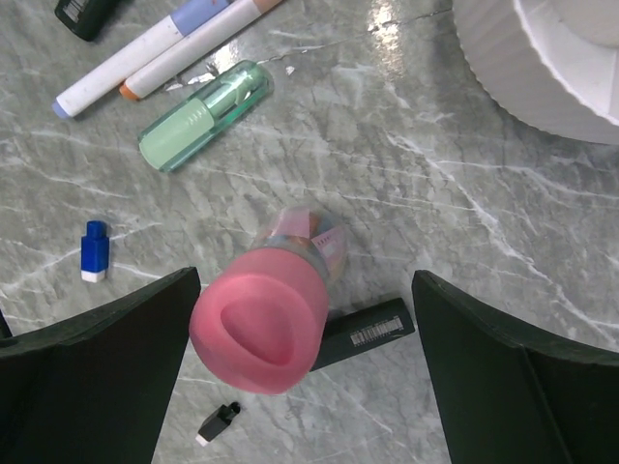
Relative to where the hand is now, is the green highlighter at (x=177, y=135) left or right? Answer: left
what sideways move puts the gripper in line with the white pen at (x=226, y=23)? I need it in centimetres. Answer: left by 4.4 cm
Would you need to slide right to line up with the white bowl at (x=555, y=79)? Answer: yep
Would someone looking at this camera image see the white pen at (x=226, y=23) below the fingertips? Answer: nope
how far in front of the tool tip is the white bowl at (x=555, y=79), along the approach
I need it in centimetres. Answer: 3.4 cm
